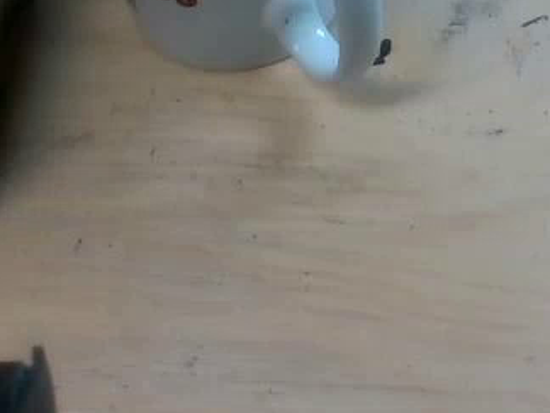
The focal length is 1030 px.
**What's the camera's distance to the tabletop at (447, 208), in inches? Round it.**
roughly 13 in

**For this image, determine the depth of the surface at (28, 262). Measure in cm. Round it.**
roughly 33 cm

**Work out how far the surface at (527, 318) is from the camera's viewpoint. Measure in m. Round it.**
roughly 0.29 m

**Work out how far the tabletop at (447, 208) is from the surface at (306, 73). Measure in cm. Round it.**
roughly 7 cm

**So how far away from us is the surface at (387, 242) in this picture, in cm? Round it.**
roughly 31 cm

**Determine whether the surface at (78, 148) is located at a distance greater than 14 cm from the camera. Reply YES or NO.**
YES

